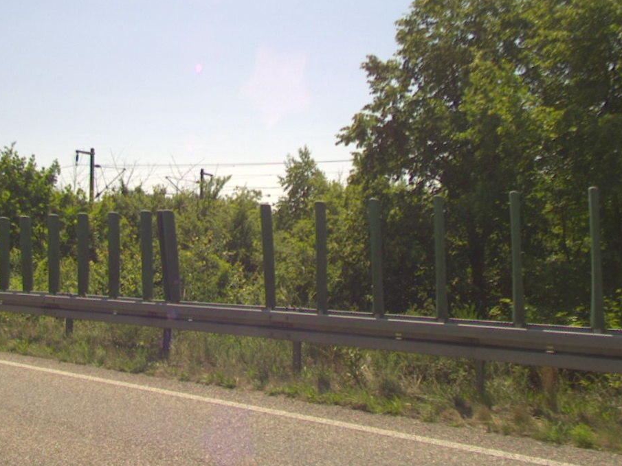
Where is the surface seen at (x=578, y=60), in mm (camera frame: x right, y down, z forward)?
(4034, -2599, 11671)

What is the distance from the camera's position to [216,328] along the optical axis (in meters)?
8.04

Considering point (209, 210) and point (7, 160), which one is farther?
point (209, 210)

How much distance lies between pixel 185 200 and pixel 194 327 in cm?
2228

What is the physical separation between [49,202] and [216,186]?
10.9m

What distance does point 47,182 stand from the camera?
73.2 ft

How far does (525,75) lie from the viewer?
1328cm

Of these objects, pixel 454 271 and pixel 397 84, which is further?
pixel 397 84

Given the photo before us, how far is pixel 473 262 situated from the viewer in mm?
14973

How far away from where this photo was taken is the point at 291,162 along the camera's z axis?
26579 millimetres

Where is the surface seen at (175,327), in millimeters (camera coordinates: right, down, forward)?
(-1674, 1140, 8346)

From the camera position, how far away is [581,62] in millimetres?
13410

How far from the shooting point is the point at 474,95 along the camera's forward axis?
45.1 feet

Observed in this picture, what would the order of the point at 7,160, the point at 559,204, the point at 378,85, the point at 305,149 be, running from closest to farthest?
1. the point at 559,204
2. the point at 378,85
3. the point at 7,160
4. the point at 305,149

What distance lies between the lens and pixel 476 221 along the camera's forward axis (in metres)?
12.6

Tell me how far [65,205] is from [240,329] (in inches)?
634

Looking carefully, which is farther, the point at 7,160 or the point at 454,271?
the point at 7,160

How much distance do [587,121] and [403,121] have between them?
3.81 meters

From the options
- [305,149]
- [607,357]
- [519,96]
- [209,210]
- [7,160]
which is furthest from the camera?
[209,210]

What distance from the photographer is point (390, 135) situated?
1381 cm

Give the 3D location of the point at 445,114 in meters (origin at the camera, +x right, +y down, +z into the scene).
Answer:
(2.87, -2.53, 16.02)

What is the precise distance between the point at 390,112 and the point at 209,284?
538 centimetres

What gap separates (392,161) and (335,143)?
4.57 ft
